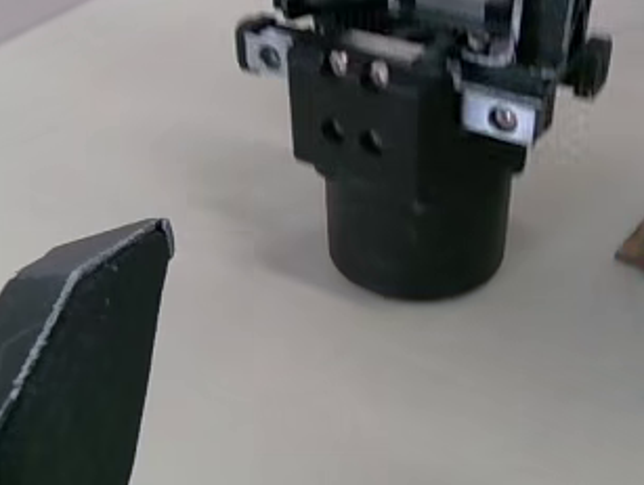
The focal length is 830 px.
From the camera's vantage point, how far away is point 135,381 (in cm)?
9.1

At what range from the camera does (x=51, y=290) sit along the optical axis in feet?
0.252

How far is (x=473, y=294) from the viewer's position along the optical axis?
8.30 inches

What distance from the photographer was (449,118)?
0.168 metres

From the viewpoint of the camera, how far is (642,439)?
6.71 inches

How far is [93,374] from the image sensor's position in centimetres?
7.9

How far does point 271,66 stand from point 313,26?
14 millimetres

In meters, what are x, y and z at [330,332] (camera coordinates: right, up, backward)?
(0.002, -0.021, -0.203)

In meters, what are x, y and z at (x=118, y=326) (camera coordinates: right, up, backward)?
(-0.020, -0.008, -0.086)

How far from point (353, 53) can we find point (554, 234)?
0.091 meters

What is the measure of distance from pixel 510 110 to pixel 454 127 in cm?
1.3

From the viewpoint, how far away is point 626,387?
0.182 metres

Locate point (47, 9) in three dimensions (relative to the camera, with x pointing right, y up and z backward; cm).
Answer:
(-12.5, 10.7, -38.1)

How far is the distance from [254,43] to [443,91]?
0.164 feet

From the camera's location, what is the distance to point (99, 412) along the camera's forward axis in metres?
0.080

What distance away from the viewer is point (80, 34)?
35.4cm
